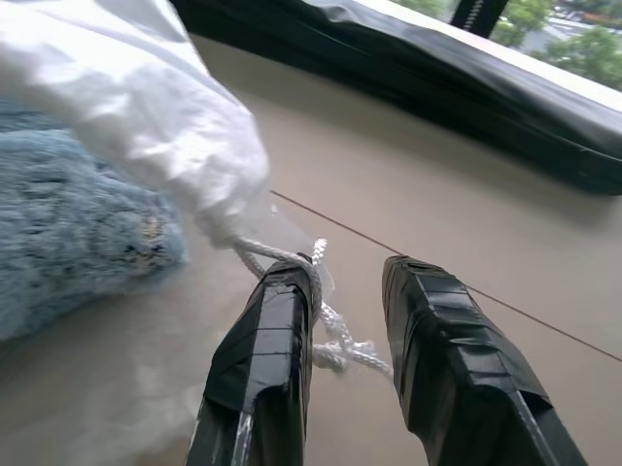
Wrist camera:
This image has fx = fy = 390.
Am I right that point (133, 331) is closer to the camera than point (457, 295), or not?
No
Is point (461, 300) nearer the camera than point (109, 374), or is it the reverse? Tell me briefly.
Point (461, 300) is the nearer one.
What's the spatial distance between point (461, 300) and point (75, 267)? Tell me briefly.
Estimated: 9.4 cm.
